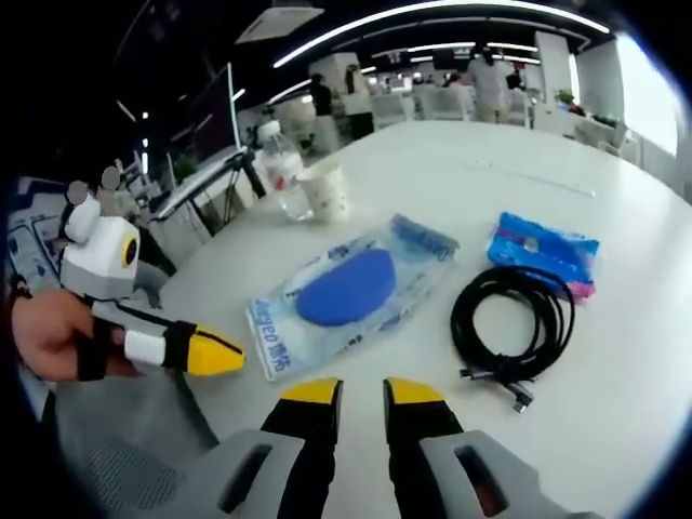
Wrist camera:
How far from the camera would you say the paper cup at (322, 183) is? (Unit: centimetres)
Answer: 29.3
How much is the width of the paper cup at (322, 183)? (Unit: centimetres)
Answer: 5.6
